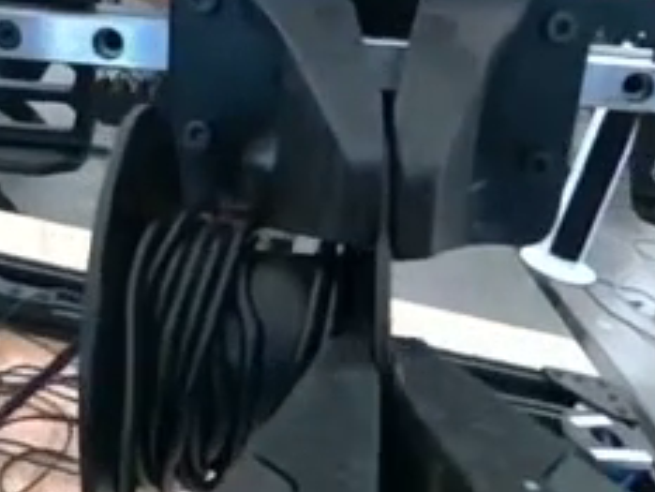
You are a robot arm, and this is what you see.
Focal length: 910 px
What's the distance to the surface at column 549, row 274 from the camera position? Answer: 3.51 m
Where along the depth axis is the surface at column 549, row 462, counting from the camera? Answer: 0.07 m
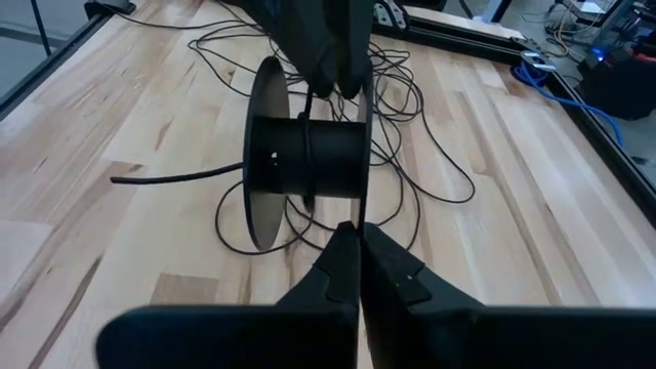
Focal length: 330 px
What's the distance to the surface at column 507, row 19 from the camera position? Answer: 3.29 m
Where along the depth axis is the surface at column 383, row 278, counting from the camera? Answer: 0.07 m
